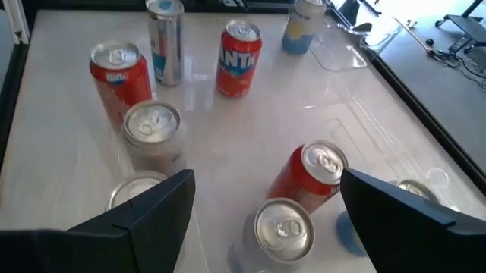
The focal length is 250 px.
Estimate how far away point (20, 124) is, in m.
0.350
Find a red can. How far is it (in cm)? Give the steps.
Location: (240, 48)
Endpoints: (234, 96), (243, 21)
Size in the image = √((243 − 234)² + (96 − 21)²) = 76 px
Actual size ≈ 12.3 cm
Distance = focal length × actual size / size in the image = 250 × 12.3 / 76 = 40.5 cm
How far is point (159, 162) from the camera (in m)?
0.256
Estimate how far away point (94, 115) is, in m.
0.382
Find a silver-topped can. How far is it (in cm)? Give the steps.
Location: (154, 128)
Endpoints: (123, 139), (184, 137)
Size in the image = √((184 − 123)² + (139 − 137)²) = 61 px
Actual size ≈ 6.0 cm
Distance = focal length × actual size / size in the image = 250 × 6.0 / 61 = 24.6 cm
